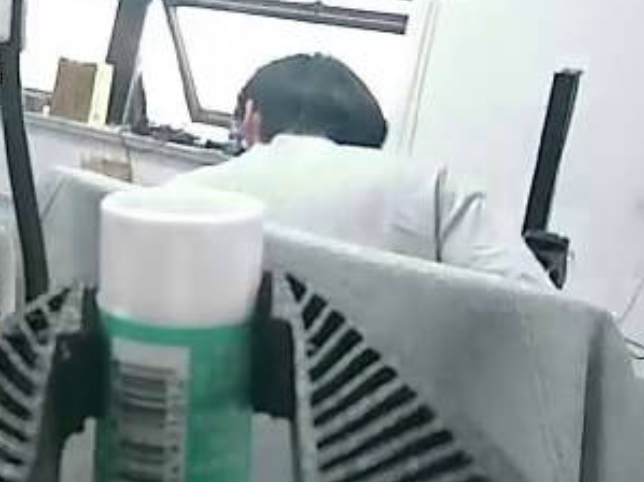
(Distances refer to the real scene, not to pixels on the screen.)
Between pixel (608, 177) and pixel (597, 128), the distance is 0.10 m.
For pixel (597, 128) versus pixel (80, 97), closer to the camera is pixel (597, 128).
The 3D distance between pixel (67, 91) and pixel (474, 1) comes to 0.99 m.
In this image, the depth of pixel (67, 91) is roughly 2.32 m.
